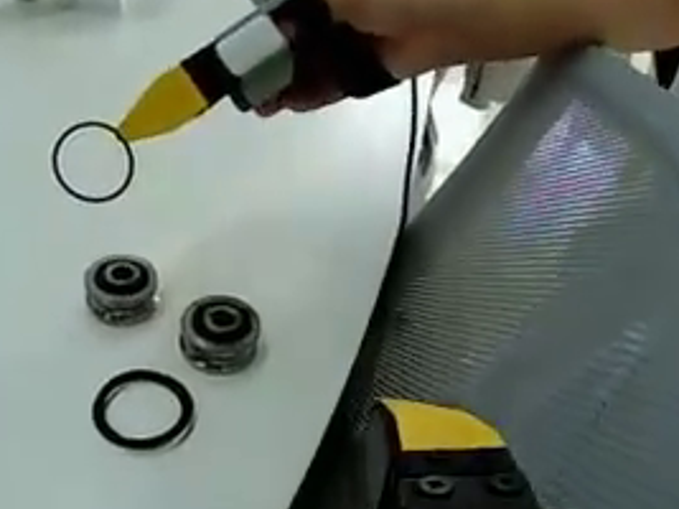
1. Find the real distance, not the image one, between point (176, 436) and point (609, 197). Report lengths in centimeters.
23.4
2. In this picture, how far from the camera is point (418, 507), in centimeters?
8.2
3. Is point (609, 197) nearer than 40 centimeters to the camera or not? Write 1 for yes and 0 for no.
1
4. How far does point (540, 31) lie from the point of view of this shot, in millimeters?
303
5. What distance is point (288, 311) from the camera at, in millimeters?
317
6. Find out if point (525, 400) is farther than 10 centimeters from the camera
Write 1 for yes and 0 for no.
1
